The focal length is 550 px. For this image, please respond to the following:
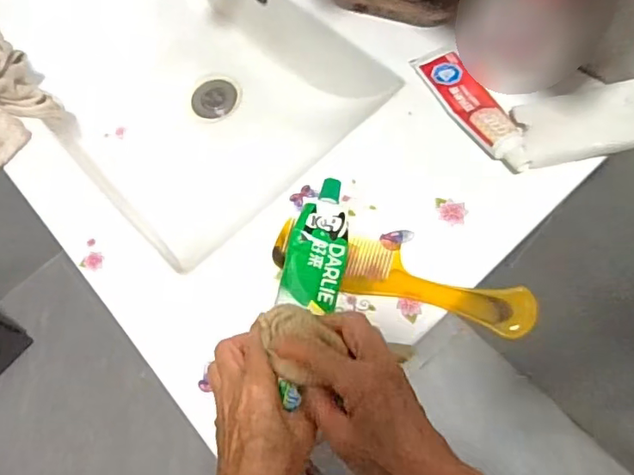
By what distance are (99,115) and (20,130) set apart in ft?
0.525

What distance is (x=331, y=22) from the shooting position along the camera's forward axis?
596mm

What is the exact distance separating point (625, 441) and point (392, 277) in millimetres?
902

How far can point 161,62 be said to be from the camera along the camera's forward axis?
0.711 meters

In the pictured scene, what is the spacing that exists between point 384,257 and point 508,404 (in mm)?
946

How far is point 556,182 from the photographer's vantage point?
1.614ft

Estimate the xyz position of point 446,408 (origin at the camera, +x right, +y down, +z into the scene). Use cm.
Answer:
(28.0, 38.0, 130.9)

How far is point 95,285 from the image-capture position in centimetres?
48.1

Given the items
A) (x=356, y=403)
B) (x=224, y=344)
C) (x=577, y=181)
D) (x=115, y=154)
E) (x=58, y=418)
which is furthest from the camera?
(x=58, y=418)

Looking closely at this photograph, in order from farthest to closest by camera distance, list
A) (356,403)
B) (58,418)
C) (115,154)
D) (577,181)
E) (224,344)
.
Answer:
1. (58,418)
2. (115,154)
3. (577,181)
4. (224,344)
5. (356,403)

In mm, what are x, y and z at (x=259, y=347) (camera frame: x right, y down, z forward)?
(-44, 80, 408)

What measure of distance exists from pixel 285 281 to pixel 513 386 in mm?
967

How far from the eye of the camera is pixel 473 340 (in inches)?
51.16

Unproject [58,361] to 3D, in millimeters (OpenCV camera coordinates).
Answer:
(-642, 306, 1307)

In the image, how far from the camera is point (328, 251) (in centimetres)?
46.2

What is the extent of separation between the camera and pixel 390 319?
0.458 m

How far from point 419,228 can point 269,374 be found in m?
0.189

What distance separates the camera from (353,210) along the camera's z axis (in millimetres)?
494

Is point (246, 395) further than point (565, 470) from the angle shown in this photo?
No

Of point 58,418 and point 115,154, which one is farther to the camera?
point 58,418

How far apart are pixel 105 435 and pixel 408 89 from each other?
3.574ft

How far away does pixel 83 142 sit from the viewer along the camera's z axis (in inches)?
26.85

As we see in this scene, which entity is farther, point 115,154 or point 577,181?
point 115,154
